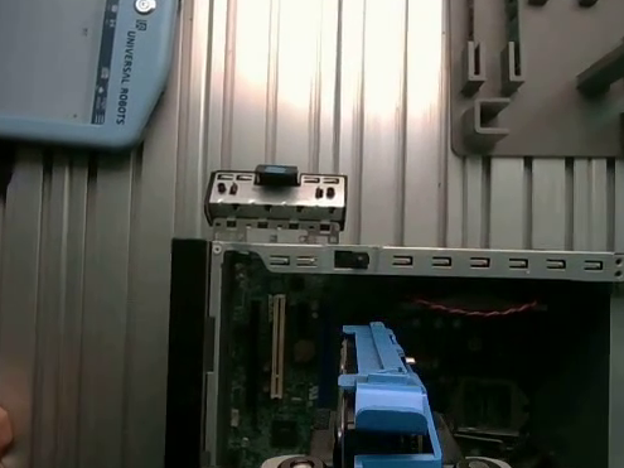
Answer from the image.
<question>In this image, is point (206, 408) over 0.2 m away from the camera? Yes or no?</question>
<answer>Yes.</answer>
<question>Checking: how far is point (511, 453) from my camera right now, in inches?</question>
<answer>16.3 in.</answer>
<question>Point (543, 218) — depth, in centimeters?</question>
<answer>44.4 cm.</answer>
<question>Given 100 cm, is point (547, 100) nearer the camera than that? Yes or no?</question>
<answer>Yes.</answer>
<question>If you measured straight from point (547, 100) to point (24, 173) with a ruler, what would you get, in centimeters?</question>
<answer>47.8 cm.</answer>
